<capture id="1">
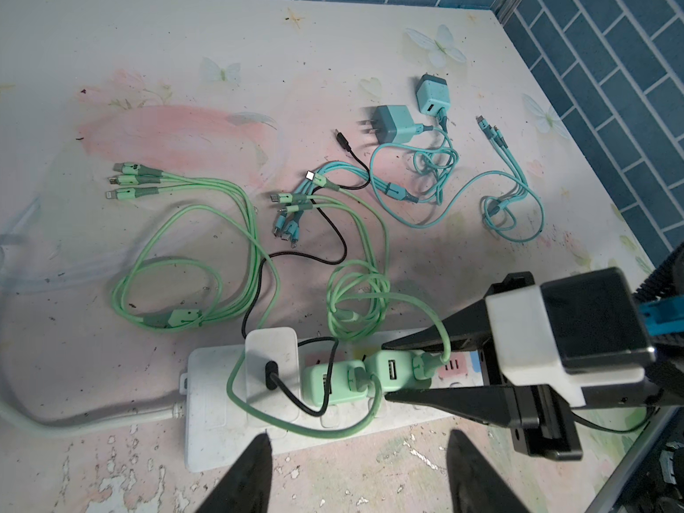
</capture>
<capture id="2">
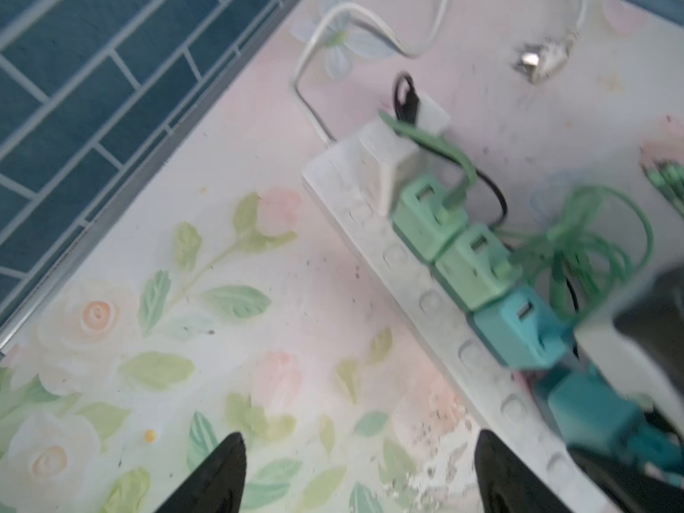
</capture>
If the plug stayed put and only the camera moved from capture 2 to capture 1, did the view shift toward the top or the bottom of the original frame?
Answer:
the bottom
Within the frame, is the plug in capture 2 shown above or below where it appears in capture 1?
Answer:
below
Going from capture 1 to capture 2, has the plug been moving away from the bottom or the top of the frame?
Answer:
the top
